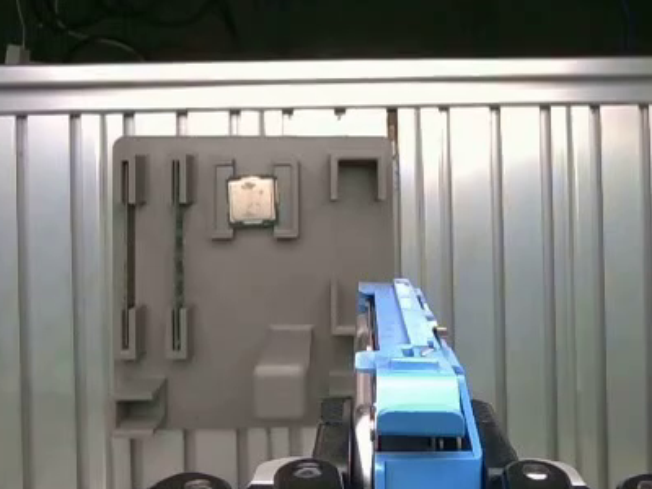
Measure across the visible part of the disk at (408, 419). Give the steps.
Physical span ≈ 2.6 cm
Opposite edges: (354, 423), (476, 416)
Span in pixels = sqrt((476 - 354)^2 + (423 - 416)^2) = 122 px
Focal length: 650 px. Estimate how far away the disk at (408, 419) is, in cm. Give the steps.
Distance = focal length * physical span / span in pixels = 650 * 2.6 / 122 = 13.9 cm
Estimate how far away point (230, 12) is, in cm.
131.8
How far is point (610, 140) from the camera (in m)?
0.507
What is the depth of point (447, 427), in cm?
12.9
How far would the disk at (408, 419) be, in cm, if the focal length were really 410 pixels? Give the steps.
Distance = focal length * physical span / span in pixels = 410 * 2.6 / 122 = 8.7 cm
